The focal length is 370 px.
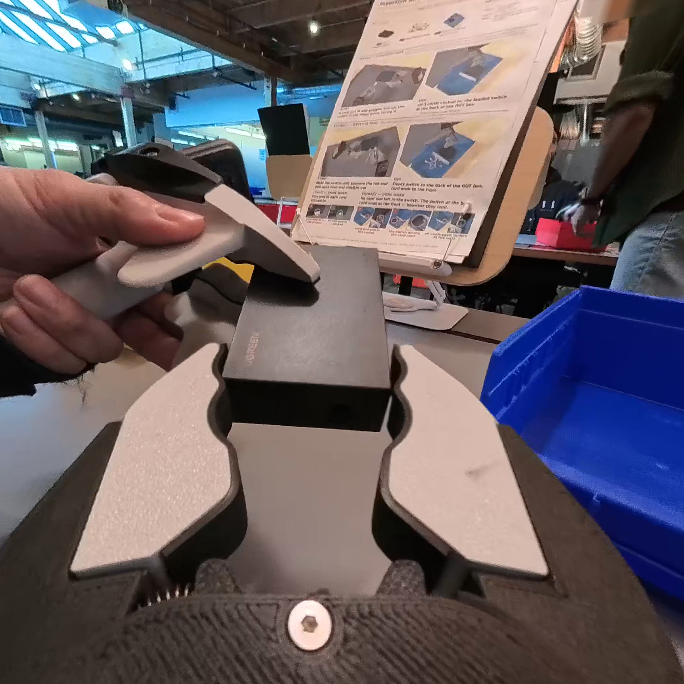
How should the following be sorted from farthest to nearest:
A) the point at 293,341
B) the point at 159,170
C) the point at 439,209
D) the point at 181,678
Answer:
the point at 439,209 → the point at 159,170 → the point at 293,341 → the point at 181,678

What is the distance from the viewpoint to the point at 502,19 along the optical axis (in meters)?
0.565

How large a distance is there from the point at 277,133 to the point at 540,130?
1.870m

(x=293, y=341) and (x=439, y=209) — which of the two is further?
(x=439, y=209)

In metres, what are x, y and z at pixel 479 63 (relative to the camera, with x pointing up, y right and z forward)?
(0.378, 0.184, 0.557)

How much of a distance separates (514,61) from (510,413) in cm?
50.2

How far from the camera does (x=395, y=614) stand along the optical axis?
0.049 metres

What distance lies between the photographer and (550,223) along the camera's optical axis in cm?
174.9

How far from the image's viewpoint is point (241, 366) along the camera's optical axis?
0.355 ft

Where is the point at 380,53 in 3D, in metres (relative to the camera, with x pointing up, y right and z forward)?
(0.458, 0.056, 0.636)

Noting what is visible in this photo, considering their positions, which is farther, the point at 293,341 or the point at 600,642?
the point at 293,341

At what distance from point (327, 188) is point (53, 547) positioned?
2.031ft

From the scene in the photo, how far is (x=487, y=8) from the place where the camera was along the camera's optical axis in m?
0.583

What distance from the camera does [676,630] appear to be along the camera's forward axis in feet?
0.587

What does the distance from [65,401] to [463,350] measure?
0.455 metres

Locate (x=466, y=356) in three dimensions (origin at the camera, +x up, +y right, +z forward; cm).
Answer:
(-2.3, 15.5, 48.5)

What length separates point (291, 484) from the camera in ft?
0.787

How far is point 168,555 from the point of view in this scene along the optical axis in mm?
57

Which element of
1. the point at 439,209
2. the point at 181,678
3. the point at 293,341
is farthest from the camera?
the point at 439,209

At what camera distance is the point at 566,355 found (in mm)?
424

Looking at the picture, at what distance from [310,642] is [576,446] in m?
0.328

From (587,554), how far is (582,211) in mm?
1356
